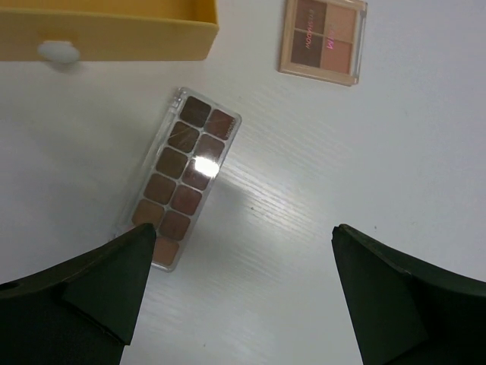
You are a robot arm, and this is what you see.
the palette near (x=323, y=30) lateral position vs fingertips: 7 cm right
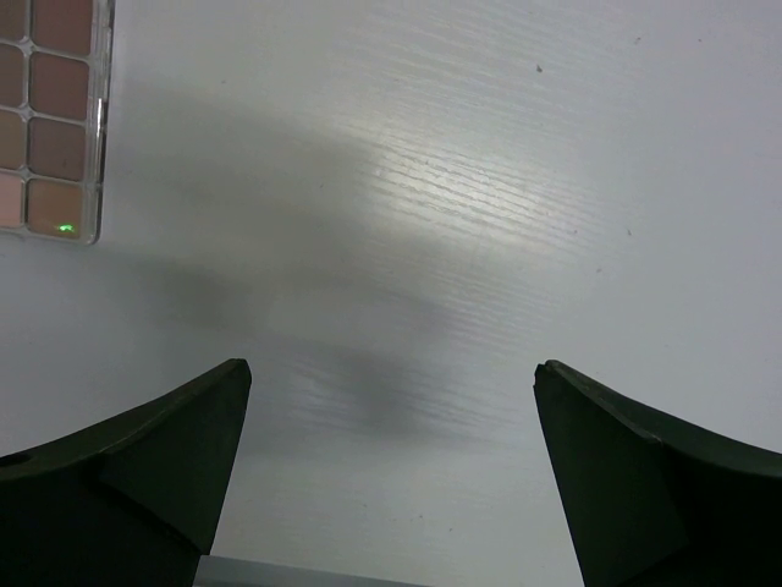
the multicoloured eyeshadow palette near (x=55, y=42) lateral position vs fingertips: 11 cm left
